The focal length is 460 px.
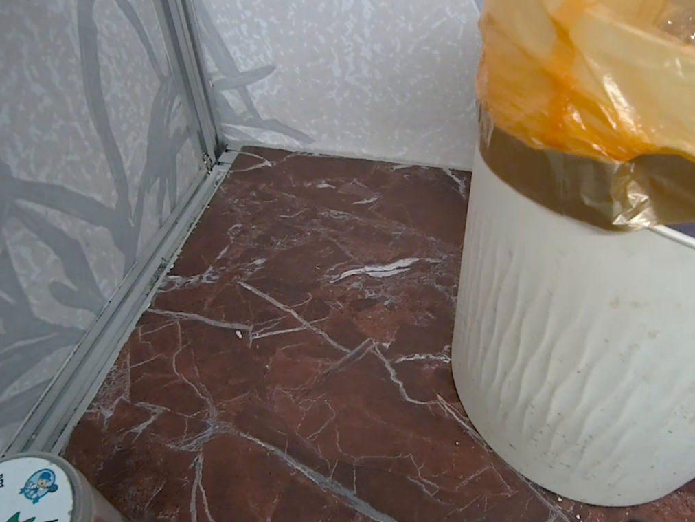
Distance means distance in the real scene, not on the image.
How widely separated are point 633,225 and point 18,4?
0.475 m

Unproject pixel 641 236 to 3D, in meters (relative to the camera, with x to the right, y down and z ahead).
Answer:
(0.112, -0.008, 0.167)

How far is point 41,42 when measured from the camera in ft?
1.412

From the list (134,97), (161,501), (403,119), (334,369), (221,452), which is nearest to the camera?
(161,501)

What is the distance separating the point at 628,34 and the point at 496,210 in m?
0.110

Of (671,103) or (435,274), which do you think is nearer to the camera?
(671,103)

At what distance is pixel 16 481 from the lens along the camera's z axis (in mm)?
268

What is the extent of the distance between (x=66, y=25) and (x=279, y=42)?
0.739 ft

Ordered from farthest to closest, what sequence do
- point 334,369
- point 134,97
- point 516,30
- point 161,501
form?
point 134,97, point 334,369, point 161,501, point 516,30

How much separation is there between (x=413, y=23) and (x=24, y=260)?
45.4cm

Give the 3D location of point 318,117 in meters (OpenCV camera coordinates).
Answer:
(-0.036, -0.180, 0.643)

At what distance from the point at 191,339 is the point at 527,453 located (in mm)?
304

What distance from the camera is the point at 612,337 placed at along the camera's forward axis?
205 mm

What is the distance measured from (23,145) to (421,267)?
0.372 m

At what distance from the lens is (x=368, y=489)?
0.337m

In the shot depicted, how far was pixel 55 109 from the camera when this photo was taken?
1.478 feet

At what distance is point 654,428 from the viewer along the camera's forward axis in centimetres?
22.9

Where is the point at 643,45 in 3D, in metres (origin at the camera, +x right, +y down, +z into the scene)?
(0.091, -0.061, 0.137)

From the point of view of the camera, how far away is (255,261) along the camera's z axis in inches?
19.91

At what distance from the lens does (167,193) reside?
63.0 centimetres

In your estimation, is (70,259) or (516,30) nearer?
(516,30)

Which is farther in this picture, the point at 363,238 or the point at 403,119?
the point at 403,119

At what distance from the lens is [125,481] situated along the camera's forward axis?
1.153 ft
